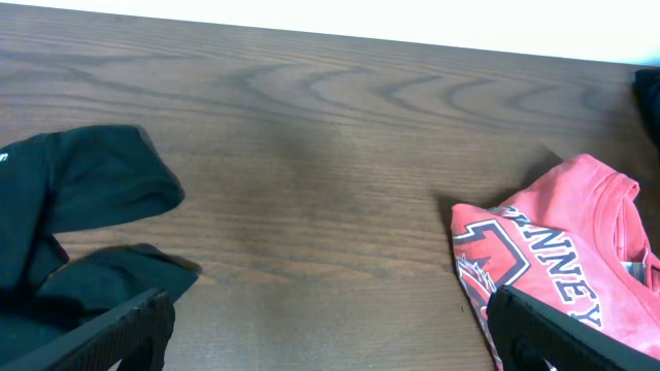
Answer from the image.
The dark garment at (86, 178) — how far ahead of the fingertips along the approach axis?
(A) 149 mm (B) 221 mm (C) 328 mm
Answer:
(B) 221 mm
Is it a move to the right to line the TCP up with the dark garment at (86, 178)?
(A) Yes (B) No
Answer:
(B) No
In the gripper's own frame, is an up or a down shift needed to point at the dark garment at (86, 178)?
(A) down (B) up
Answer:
(A) down
